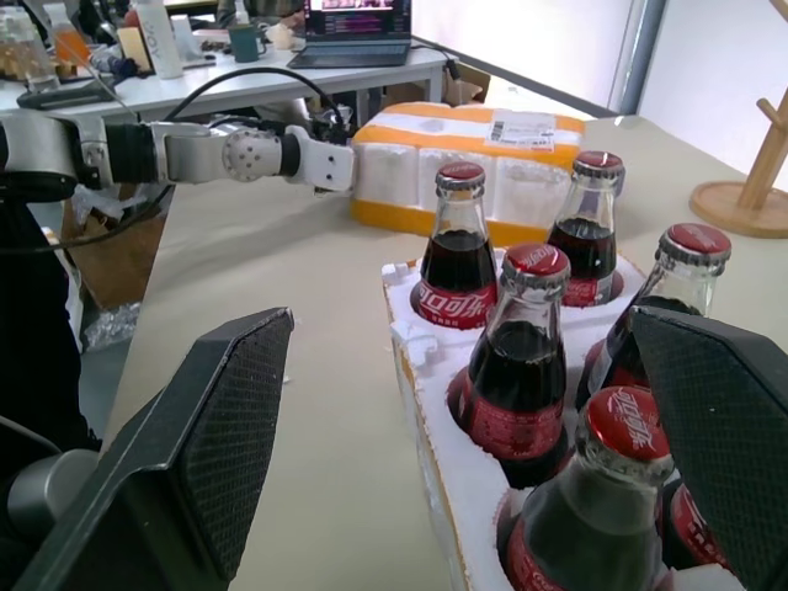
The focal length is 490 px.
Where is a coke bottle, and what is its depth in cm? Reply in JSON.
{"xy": [456, 292], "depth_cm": 29.4}
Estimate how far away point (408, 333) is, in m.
0.285
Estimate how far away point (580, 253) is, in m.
0.301
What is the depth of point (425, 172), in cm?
53.1
